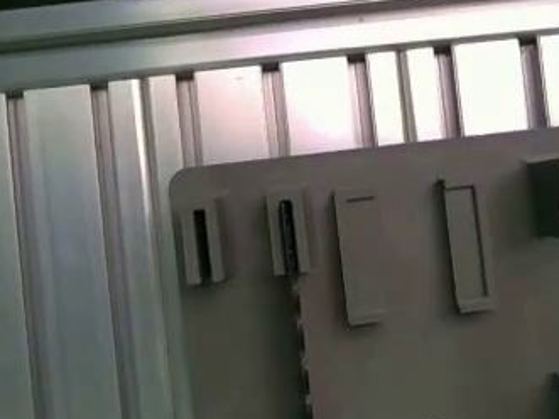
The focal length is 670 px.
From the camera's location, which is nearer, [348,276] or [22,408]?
[348,276]

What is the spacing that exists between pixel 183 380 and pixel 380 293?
3.87 inches

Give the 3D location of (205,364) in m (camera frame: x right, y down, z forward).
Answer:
(-0.033, 0.068, 0.301)

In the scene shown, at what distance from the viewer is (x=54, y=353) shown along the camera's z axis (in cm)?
31.0

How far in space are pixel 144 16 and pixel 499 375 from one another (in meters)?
0.227

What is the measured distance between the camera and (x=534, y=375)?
0.965 feet

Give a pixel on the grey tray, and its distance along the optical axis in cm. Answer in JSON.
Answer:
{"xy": [515, 337], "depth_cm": 29.4}

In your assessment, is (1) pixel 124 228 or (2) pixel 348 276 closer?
(2) pixel 348 276

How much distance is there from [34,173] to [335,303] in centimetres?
14.9

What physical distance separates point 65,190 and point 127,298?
57mm

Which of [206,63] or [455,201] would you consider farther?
[206,63]

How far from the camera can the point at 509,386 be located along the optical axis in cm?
29.5

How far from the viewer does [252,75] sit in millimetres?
304

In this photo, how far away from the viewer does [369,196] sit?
0.286m

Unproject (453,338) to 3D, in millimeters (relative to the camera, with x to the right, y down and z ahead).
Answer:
(77, 57, 295)

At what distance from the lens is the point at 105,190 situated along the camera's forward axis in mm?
309

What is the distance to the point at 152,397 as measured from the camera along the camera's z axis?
1.014 ft

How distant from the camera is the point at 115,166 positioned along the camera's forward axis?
30.9 cm
